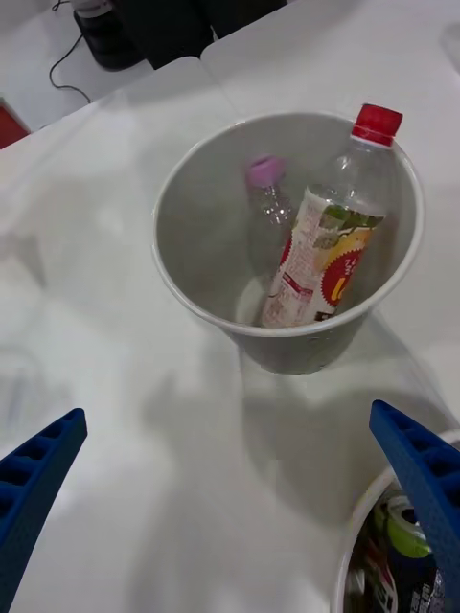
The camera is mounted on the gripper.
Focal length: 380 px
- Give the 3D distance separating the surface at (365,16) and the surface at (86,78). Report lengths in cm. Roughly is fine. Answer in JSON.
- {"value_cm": 200}
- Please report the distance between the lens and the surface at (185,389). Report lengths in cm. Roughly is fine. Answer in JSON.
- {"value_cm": 48}
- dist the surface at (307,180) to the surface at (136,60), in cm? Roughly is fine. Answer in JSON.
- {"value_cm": 227}
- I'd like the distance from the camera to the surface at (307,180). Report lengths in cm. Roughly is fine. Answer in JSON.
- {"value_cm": 36}
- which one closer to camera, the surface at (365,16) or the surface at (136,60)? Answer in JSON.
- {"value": "surface at (365,16)"}
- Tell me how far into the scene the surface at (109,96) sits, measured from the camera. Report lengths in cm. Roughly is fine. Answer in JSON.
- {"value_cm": 74}
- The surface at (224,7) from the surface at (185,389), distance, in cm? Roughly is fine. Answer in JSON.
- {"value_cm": 76}
